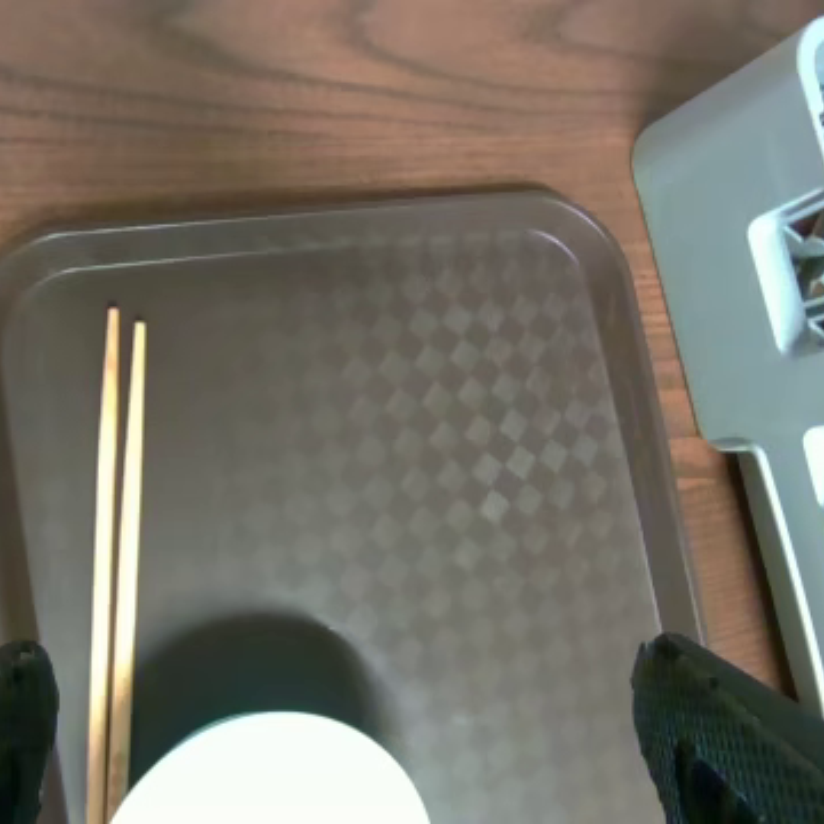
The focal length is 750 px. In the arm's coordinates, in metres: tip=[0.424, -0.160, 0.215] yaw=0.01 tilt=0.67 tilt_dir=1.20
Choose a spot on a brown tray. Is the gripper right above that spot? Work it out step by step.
Brown tray: at (415, 564)
Where the gripper would land: (189, 576)
Gap right in the picture ≈ 0.096 m
Gap up in the picture ≈ 0.005 m
Picture right, in the arm's axes = (cos(yaw), sin(yaw)) = (cos(0.01), sin(0.01)) = (1.000, 0.010)
Picture up, in the arm's axes = (-sin(yaw), cos(yaw)) = (-0.010, 1.000)
Move = gap right × picture right + gap up × picture up = 0.096 × (1.000, 0.010) + 0.005 × (-0.010, 1.000) = (0.096, 0.006) m
Goal = tip + move = (0.424, -0.160) + (0.096, 0.006) = (0.520, -0.154) m
Distance to move = √(0.096² + 0.006²) = 0.096 m
Lined up (within 0.02 m)? 0.096 ≥ 0.02, so no
